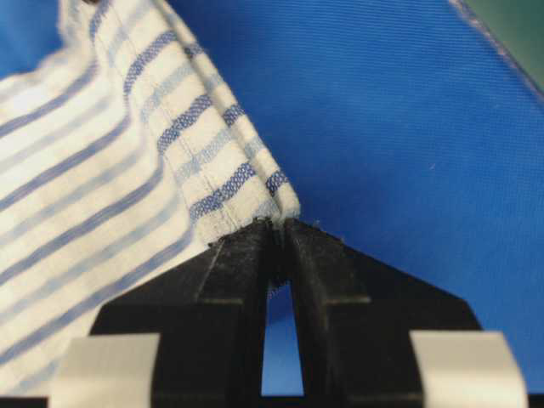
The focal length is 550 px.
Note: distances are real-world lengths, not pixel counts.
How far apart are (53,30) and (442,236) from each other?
181 millimetres

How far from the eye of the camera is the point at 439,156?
216 mm

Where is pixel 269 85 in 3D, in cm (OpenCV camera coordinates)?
(0.0, -5.2, 22.4)

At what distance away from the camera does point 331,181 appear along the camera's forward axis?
21.8 cm

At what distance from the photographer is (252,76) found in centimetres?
22.5

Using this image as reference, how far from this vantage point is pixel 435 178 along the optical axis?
8.46 inches

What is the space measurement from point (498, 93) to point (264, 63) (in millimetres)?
94

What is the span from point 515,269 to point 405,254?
40 mm

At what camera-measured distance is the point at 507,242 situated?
208 millimetres

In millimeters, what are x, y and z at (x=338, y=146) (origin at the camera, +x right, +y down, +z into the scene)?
(27, -27, 220)

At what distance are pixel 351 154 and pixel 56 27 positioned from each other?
135mm

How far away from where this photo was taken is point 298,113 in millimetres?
223

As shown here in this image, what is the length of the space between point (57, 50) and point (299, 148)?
110 millimetres

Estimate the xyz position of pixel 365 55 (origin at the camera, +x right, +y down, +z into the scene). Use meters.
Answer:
(0.039, -0.064, 0.222)

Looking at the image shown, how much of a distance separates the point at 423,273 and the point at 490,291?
0.025m

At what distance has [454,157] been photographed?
216 mm

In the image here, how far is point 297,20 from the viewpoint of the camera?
0.223 metres

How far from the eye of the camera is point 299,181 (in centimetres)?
21.9
